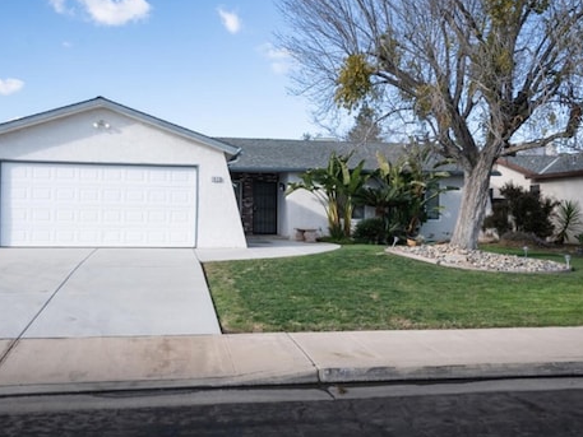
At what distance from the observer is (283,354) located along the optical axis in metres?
6.68

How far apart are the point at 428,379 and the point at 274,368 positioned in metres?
1.63

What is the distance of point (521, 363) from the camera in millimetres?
6716

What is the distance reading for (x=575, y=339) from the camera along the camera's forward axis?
789 centimetres

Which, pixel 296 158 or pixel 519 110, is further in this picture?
pixel 296 158

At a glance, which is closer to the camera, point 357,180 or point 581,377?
point 581,377

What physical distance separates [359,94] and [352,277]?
437 centimetres

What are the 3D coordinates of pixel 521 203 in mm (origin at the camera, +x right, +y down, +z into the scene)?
(8347, -567, 22127)

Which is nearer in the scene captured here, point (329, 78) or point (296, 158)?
point (329, 78)

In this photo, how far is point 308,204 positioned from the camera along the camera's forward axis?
21.2 metres

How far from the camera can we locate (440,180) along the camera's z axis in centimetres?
2288

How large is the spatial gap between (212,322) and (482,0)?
9054 mm

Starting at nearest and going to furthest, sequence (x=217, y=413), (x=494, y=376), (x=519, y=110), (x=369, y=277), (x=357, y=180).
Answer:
(x=217, y=413) → (x=494, y=376) → (x=369, y=277) → (x=519, y=110) → (x=357, y=180)

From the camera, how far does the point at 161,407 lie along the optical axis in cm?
521

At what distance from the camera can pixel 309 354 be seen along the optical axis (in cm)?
670

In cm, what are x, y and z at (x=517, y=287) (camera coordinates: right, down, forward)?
(405, 124, 1095)

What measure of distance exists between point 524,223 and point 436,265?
10.8 m

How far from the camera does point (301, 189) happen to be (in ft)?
68.8

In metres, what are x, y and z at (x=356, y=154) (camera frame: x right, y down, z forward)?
(2.53, -2.50, 23.31)

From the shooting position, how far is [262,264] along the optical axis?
41.3 ft

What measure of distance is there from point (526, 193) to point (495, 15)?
1191 cm

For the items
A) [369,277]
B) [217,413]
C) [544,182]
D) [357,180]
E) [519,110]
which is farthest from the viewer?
[544,182]

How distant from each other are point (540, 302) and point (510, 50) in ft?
18.6
